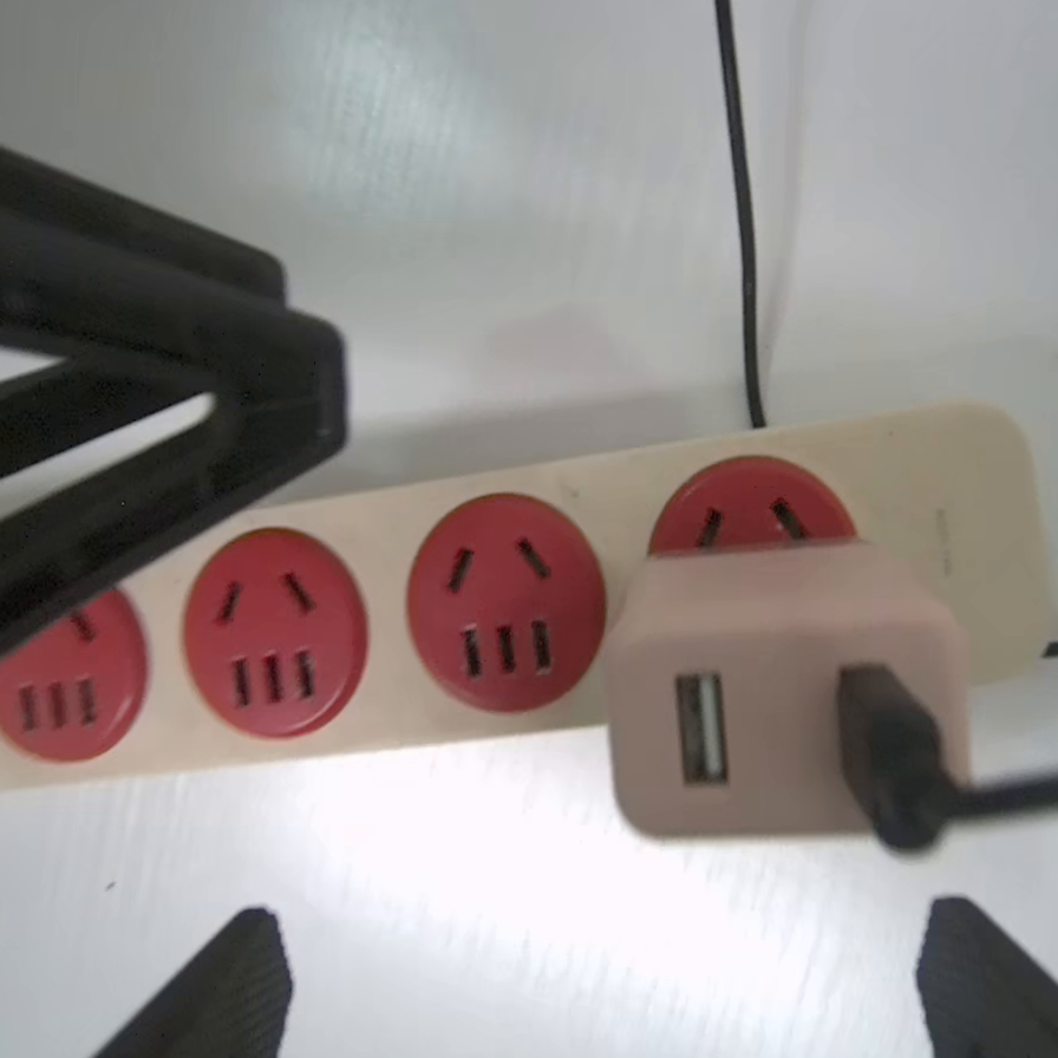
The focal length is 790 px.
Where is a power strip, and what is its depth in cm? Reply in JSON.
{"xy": [927, 476], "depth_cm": 13.5}
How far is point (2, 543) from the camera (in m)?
0.075
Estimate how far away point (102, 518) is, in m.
0.079
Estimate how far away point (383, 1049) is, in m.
0.178
